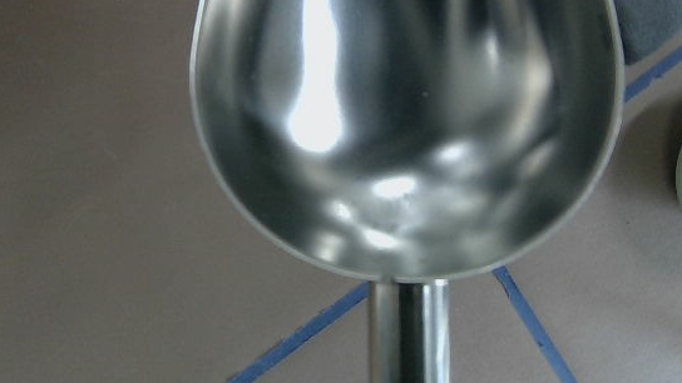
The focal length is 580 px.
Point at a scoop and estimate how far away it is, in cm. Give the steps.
Pixel: (406, 61)
Edges: (197, 123), (617, 123)
Span in pixels = 617 − 197 = 420 px
True span ≈ 10.6 cm
Depth = focal length × true span / span in pixels = 580 × 10.6 / 420 = 14.6 cm
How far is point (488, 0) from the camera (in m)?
0.162
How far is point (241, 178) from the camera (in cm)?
14.2
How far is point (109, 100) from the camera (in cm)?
33.1
